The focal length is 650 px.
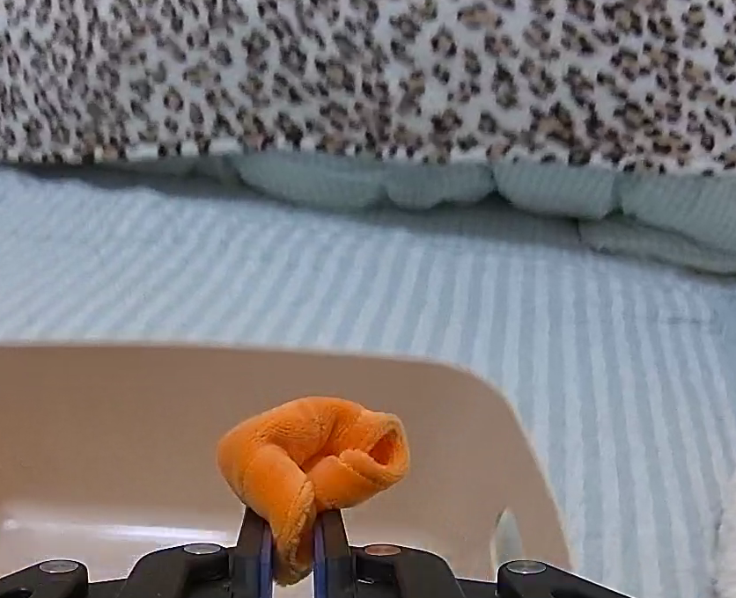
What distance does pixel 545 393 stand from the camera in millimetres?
465

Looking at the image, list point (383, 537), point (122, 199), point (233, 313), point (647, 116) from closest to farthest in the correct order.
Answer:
point (383, 537) < point (233, 313) < point (647, 116) < point (122, 199)

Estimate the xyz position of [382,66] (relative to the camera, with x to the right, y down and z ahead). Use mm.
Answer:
(18, -227, 615)

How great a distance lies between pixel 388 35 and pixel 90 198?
1.216 feet

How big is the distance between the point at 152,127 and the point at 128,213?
0.361 ft

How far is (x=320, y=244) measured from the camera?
0.650 meters

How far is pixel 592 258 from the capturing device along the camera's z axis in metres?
0.685

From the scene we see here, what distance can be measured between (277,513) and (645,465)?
1.166ft

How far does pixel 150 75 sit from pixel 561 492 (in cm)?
57.7

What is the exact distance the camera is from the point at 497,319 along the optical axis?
1.796 feet

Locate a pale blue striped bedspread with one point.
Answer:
[209,281]

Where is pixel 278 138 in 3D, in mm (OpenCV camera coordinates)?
(-90, -169, 671)

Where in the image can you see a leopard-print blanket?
(342, 18)

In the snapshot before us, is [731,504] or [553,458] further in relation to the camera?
[553,458]

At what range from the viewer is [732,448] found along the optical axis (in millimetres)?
429

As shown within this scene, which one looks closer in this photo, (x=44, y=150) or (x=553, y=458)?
(x=553, y=458)

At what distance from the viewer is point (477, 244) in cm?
69.3

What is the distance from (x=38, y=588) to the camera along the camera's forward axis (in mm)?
75

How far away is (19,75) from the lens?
68.4cm
